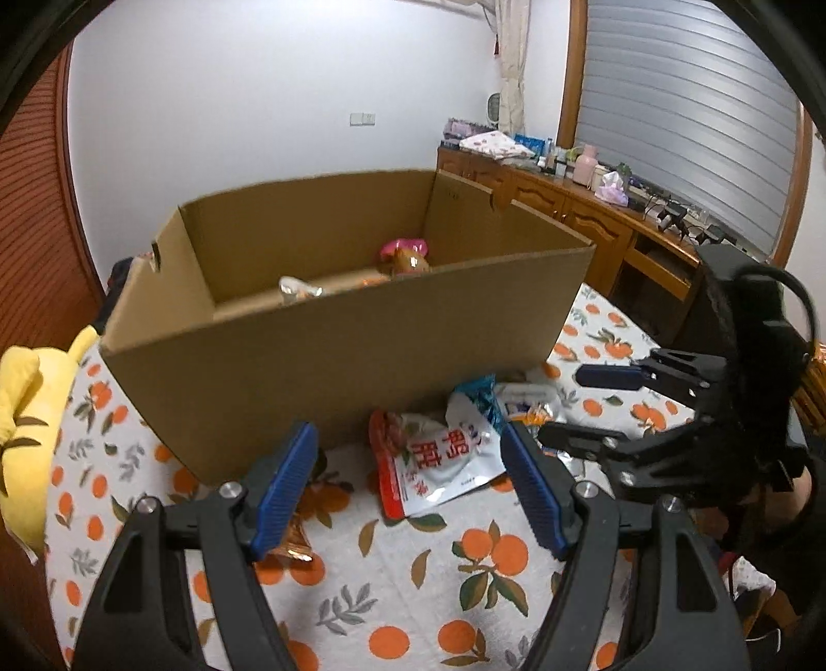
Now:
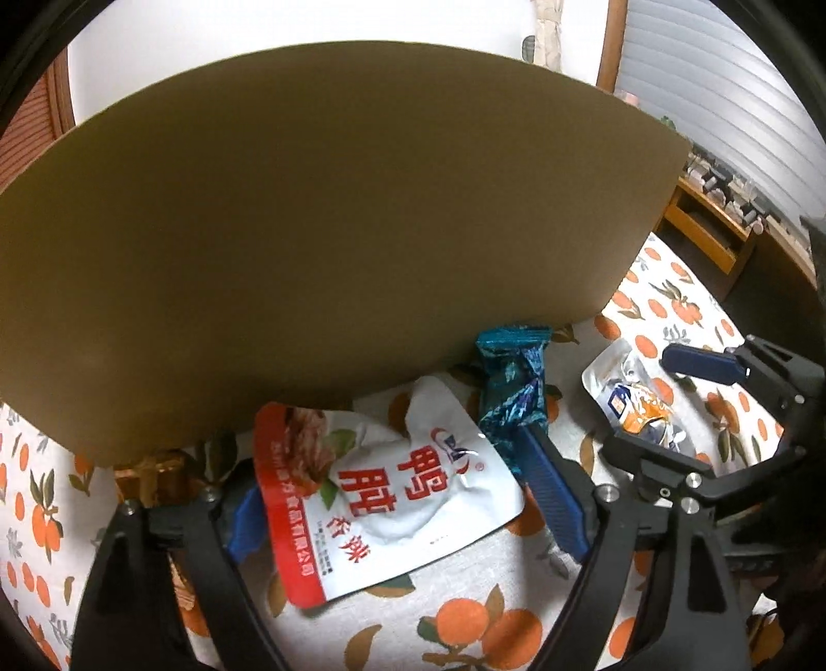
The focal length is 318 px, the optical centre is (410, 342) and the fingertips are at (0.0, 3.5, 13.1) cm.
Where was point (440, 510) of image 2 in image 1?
[466, 466]
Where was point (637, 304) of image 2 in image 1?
[575, 351]
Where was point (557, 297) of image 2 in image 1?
[512, 355]
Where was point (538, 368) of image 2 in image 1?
[490, 400]
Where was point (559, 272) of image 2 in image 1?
[512, 342]
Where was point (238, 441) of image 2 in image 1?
[327, 454]
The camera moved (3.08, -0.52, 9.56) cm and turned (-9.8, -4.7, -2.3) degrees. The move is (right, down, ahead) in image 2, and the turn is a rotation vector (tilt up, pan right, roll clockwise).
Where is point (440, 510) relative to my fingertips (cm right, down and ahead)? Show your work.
Same point in image 1: (466, 466)
Lens distortion: significant, but it mostly cancels in the depth
Without the rotation = (466, 466) rotated by (9.8, 4.7, 2.3) degrees = (486, 411)
Parallax in y = 411 - 510 = -99 px
Pixels from centre = 411 - 342 = 69 px
Depth = (focal length × move down - pixels from centre × move ahead) / parallax = (318 × (-0.52) - 69 × 9.56) / (-99) = (-165.36 - 659.64) / (-99) = -825 / (-99) = 8.3 cm
Right of the camera ≈ 0.9 cm
Down from the camera ≈ 4.9 cm
From the fingertips = (right, down, depth) - fingertips = (0.9, 4.9, 8.3) - (0.0, 3.5, 13.1) = (0.9, 1.4, -4.8) cm
Between the fingers? maybe
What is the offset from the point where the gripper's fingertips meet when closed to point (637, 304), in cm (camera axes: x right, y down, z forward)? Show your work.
Same point in image 1: (575, 351)
Lens distortion: too large to triangulate
Depth by eye ≈ 18.6 cm
Right of the camera ≈ 16.5 cm
Down from the camera ≈ -2.8 cm
From the fingertips = (right, down, depth) - fingertips = (16.5, -2.8, 18.6) - (0.0, 3.5, 13.1) = (16.5, -6.3, 5.5) cm
Between the fingers? no
